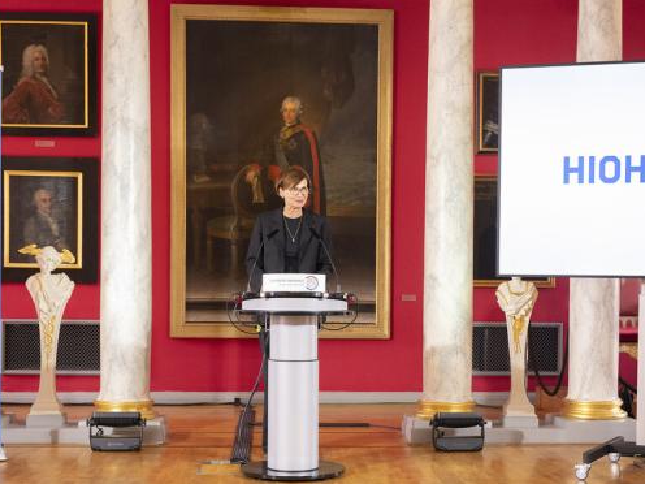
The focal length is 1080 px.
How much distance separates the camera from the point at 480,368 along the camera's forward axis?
33.3 ft

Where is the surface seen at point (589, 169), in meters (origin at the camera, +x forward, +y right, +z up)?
(6.13, 1.53, 0.41)

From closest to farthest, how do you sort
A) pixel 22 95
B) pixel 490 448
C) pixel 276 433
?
1. pixel 276 433
2. pixel 490 448
3. pixel 22 95

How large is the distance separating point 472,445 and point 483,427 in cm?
15

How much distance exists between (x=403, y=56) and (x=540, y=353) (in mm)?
3081

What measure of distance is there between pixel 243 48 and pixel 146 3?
2.42 metres

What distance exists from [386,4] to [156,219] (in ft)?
9.71

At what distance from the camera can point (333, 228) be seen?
10073mm

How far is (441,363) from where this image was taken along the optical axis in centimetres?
766

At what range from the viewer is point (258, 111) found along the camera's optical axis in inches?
397

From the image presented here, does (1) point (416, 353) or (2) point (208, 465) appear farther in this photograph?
(1) point (416, 353)

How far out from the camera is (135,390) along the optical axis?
24.9 feet

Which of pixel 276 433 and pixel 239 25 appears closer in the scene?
pixel 276 433

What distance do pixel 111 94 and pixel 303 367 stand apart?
3018 mm

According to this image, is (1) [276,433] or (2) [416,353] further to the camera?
(2) [416,353]

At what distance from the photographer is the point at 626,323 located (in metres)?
9.49

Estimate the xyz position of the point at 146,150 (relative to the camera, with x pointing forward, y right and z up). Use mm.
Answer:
(7691, -1249, 650)

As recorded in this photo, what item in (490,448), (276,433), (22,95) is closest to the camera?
(276,433)

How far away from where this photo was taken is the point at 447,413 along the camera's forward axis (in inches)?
286

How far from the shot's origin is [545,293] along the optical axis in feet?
33.4

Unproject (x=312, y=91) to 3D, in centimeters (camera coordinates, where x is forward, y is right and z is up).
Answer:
(1011, -9, 140)

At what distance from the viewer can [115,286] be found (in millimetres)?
7570

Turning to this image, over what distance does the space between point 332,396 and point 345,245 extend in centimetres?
141
